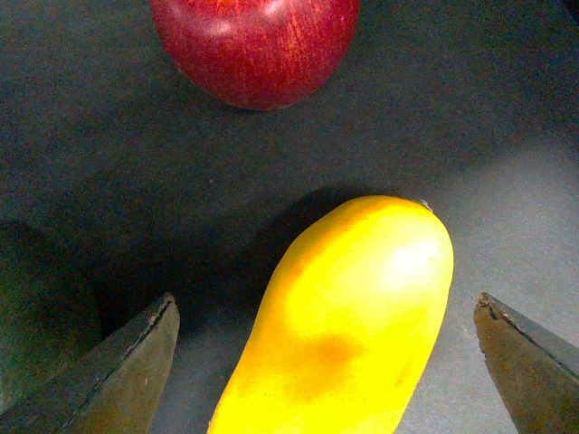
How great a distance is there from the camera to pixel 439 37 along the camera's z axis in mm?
182

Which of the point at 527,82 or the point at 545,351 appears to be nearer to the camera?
the point at 545,351

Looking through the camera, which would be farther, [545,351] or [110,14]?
[110,14]

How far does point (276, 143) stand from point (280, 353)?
99 millimetres

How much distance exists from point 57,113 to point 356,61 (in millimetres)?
150

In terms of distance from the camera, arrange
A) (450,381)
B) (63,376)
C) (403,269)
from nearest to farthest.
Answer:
1. (63,376)
2. (403,269)
3. (450,381)

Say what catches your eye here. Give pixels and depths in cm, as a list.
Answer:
- red apple (255, 45): 12.3 cm
- dark table (507, 108): 17.4 cm

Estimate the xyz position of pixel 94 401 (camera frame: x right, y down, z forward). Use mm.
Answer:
(-35, 33, 64)

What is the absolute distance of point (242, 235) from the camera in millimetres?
163

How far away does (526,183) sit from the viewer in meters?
0.167

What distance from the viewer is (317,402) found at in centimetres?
10.6

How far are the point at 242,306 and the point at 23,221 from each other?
0.110 metres

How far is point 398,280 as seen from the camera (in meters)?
0.108

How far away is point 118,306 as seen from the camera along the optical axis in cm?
15.8

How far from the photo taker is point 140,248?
0.534 feet

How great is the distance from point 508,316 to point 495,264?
0.082m

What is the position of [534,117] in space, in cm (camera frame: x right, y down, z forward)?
(11.9, -5.1, 17.3)

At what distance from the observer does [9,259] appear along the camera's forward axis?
120 millimetres
